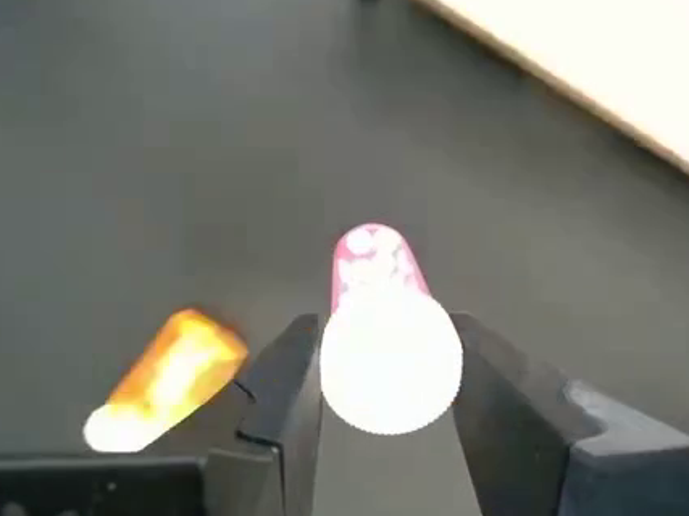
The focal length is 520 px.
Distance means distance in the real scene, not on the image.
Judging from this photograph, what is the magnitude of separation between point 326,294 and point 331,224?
38 mm

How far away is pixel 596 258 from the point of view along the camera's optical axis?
30.5cm

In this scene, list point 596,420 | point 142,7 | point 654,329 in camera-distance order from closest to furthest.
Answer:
1. point 596,420
2. point 142,7
3. point 654,329

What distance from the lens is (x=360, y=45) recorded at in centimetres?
28.4

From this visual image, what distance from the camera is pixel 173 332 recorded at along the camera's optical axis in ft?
0.856

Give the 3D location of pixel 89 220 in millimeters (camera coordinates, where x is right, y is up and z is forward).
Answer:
(-134, 20, 276)

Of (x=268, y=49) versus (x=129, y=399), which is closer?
(x=129, y=399)

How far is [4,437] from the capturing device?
280 millimetres

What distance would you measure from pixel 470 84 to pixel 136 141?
183 millimetres

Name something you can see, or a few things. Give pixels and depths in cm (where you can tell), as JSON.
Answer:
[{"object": "pink medicine bottle", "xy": [375, 273]}, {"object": "orange bottle", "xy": [163, 376], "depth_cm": 25.2}]

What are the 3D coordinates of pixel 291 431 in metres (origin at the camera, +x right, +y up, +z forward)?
(-0.007, -0.023, 0.069)

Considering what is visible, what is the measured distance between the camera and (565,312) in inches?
12.04

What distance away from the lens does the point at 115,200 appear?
0.277 metres

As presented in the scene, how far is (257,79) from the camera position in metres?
0.280

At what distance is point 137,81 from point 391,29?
138 millimetres

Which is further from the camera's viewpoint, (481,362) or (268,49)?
(268,49)

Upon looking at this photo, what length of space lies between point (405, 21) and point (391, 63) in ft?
0.079

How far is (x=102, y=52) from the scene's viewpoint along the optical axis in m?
0.271
